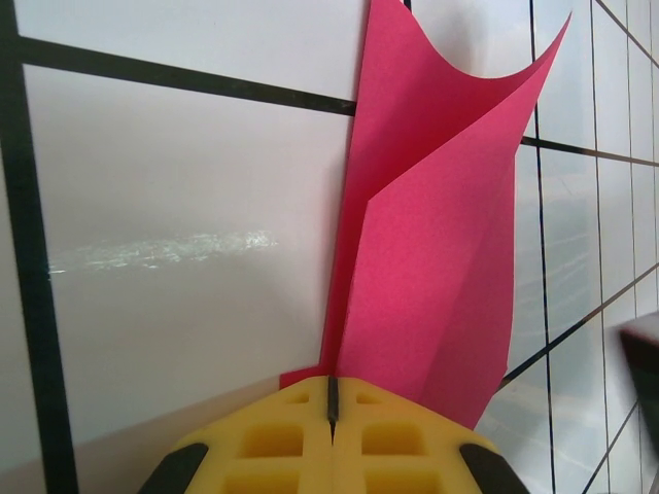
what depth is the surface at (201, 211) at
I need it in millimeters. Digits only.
78
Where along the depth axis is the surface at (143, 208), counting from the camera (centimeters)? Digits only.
7.1
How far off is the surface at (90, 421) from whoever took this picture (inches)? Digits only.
2.6
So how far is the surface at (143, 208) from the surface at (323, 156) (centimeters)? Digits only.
4.5
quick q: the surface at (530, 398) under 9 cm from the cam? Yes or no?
no
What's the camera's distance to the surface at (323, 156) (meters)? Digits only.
0.099
